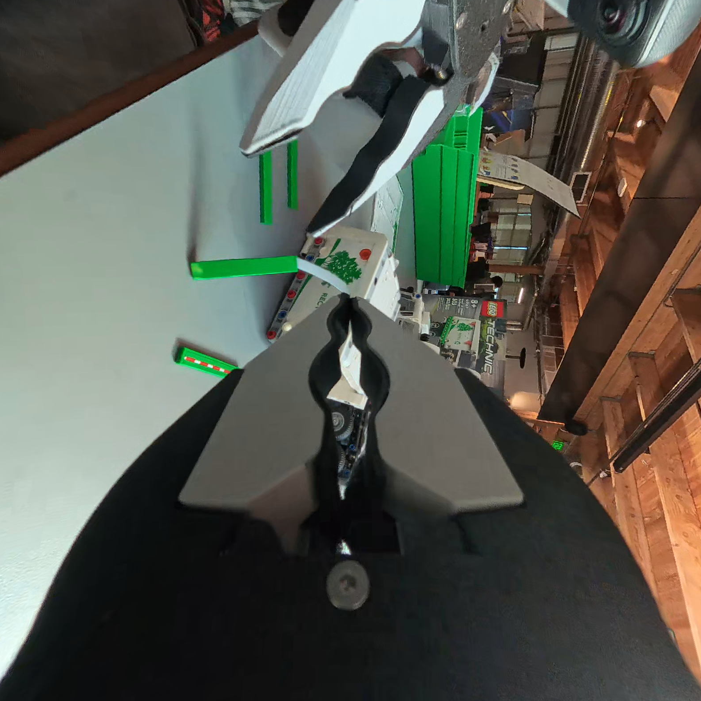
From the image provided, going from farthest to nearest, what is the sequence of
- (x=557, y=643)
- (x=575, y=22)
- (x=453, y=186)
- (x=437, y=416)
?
(x=453, y=186), (x=575, y=22), (x=437, y=416), (x=557, y=643)

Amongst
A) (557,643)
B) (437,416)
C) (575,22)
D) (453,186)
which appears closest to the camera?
(557,643)

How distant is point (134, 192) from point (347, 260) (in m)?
0.136

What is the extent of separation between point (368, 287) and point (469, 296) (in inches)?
22.18

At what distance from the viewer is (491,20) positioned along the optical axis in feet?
0.563

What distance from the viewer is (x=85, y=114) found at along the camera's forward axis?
12.1cm

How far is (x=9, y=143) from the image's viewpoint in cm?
10.6

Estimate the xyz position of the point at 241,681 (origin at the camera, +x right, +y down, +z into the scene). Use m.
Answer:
(-0.012, 0.038, 0.043)

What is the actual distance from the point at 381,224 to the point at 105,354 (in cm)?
39.0

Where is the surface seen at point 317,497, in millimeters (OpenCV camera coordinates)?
(-7, 30, 74)

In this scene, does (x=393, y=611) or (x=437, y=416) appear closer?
(x=393, y=611)

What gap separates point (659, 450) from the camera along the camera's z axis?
440.7 cm

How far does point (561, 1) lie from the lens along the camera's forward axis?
15.6cm

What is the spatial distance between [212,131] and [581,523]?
19.6 cm

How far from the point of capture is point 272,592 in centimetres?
5.0

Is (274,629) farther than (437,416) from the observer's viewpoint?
No

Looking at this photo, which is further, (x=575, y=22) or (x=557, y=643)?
(x=575, y=22)

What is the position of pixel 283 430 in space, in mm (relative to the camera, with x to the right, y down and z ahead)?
(-15, 17, 79)

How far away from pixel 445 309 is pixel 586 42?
21.390 feet

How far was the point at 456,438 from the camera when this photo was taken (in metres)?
0.077

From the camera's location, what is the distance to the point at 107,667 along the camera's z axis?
0.145ft

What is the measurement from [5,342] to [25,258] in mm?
25

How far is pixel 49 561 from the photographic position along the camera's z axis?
0.398ft
